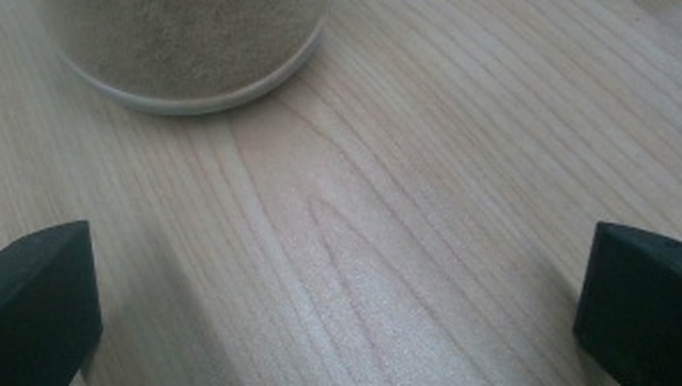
Operator: Depth estimate for point (155, 21), please. Tell me briefly.
Robot: Point (155, 21) appears at a camera distance of 4.6 inches.
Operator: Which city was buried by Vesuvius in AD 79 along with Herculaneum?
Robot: Pompeii was buried by the eruption of Vesuvius in AD 79.
Operator: Less than 3 inches from the camera: is that where point (386, 44) is? True or false?
Robot: False
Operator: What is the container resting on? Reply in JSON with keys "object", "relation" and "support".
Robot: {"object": "container", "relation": "on", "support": "wood-grain surface"}
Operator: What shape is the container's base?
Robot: The container's base is round.
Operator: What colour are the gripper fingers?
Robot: The gripper fingers are black.
